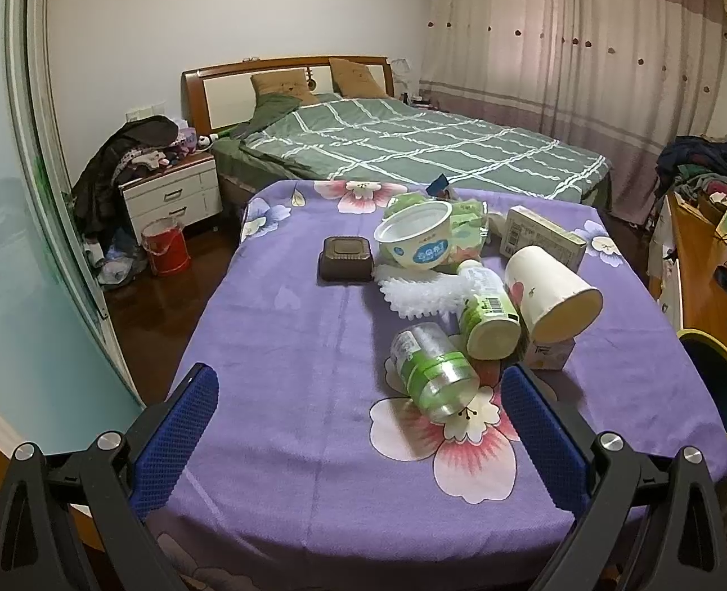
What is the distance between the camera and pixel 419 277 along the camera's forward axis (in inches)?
13.99

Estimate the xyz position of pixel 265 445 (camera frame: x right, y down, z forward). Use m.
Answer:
(-0.075, 0.119, 0.247)

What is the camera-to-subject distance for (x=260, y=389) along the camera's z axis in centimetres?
29.2

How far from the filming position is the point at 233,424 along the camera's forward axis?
0.851 ft

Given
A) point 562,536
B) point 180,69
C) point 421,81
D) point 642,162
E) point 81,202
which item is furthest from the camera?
point 421,81

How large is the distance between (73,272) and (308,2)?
2473 millimetres

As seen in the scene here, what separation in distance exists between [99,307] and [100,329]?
162 millimetres

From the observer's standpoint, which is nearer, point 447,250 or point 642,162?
point 447,250

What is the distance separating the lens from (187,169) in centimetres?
165.4

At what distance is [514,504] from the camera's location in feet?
0.678

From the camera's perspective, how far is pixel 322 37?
2.198 m

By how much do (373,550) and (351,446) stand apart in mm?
87

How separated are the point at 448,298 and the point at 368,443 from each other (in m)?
0.145

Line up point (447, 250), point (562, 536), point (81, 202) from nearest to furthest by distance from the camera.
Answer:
point (562, 536) < point (447, 250) < point (81, 202)

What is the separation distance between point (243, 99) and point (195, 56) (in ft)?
1.574

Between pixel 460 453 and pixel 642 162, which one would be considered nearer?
pixel 460 453

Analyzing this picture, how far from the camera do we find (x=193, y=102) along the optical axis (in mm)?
1752

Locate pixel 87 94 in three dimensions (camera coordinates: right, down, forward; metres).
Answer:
(-1.637, -1.156, 1.289)

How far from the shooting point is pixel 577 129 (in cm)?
234.8

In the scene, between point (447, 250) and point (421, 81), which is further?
point (421, 81)

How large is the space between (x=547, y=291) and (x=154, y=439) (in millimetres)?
289

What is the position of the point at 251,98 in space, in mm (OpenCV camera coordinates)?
(-764, -1342, 2007)

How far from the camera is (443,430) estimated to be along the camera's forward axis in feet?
0.862
